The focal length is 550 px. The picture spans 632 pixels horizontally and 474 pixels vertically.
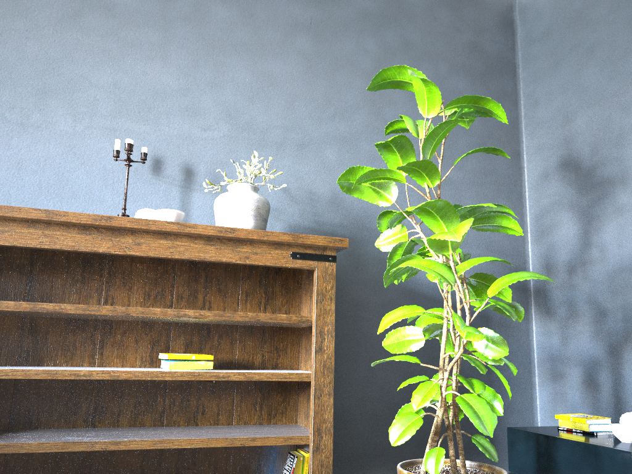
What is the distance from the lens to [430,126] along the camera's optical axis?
7.47 ft

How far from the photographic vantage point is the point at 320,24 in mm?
2994

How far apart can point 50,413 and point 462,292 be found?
66.3 inches

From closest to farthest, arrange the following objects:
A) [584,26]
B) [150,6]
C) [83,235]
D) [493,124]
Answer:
[83,235]
[150,6]
[584,26]
[493,124]

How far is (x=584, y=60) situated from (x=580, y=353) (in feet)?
5.05

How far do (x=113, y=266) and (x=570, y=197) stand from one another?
2.33m

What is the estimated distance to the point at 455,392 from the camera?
5.99 ft

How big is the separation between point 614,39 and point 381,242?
159cm

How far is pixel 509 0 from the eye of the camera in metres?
3.49

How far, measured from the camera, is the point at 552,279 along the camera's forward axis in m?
2.99

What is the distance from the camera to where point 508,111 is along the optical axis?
332 centimetres

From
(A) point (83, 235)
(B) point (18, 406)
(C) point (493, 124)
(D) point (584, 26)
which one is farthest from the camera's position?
(C) point (493, 124)

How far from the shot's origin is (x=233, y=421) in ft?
7.97

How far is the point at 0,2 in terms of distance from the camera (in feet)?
8.08

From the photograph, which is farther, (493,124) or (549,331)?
(493,124)

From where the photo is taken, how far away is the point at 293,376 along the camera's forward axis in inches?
86.7

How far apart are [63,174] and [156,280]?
0.62m

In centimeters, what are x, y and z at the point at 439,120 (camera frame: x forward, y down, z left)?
(314, -72, -71)

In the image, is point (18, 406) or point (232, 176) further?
point (232, 176)

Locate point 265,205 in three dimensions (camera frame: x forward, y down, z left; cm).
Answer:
(234, -17, 22)

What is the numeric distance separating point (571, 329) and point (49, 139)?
8.85 ft

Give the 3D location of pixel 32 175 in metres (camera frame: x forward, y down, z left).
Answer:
(2.38, -0.31, 1.23)

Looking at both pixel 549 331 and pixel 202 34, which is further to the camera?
pixel 549 331
